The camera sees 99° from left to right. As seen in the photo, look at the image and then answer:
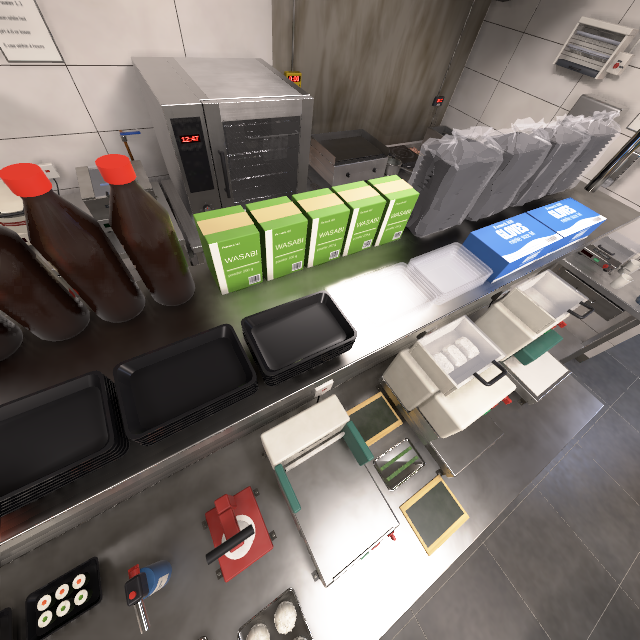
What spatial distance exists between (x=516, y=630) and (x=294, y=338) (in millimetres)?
2276

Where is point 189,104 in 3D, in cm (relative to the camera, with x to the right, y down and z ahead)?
(-57.3, -94.6, 118.6)

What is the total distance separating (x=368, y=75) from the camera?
2184mm

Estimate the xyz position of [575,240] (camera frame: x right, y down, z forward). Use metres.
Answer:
(0.763, -0.238, 0.807)

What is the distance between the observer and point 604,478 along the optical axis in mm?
2024

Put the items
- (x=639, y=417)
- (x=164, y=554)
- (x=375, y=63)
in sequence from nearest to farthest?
(x=164, y=554)
(x=375, y=63)
(x=639, y=417)

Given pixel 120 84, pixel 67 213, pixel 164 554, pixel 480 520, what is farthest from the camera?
pixel 120 84

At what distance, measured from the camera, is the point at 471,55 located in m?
2.50

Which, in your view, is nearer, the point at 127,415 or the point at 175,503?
the point at 127,415

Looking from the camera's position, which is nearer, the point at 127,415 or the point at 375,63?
the point at 127,415

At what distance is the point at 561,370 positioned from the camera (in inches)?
52.88

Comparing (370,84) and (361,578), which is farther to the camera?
(370,84)

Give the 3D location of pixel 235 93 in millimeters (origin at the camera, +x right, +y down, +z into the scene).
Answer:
(-412, -1105, 1318)

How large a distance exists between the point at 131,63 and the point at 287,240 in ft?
6.12

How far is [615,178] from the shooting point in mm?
1945

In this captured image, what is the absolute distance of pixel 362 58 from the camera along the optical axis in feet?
6.78

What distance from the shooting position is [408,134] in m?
2.84

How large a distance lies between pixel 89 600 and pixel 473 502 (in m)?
1.27

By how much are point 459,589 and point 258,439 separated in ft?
5.22

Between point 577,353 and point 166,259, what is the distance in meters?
2.97

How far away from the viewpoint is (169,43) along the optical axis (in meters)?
1.51

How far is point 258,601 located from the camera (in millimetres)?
809

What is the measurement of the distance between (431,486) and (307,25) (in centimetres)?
269.8
